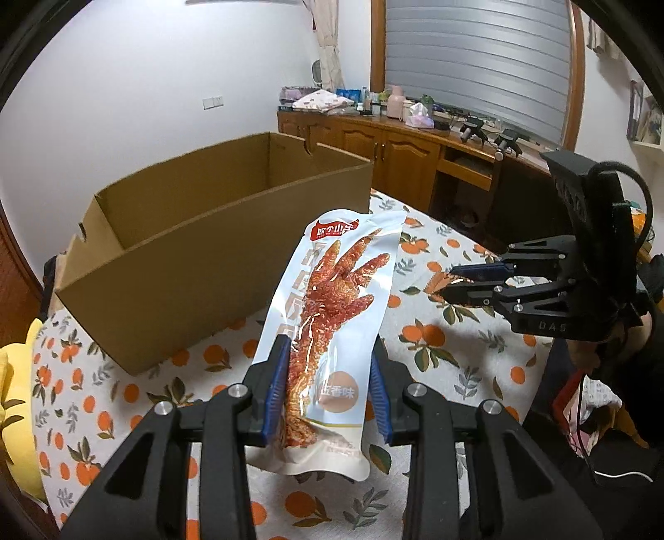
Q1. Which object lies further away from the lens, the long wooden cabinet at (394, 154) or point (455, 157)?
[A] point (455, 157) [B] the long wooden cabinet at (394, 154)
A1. [B]

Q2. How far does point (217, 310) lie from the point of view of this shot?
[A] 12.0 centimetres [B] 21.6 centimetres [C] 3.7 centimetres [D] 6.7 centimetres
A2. [B]

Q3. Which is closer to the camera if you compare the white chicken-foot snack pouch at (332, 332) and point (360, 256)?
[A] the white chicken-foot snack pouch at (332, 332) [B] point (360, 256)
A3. [A]

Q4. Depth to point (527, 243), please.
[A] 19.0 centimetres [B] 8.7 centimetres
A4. [A]

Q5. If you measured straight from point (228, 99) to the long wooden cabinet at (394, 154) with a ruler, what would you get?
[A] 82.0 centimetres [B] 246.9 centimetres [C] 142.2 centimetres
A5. [C]

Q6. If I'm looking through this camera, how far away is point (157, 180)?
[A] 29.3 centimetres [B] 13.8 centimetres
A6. [A]

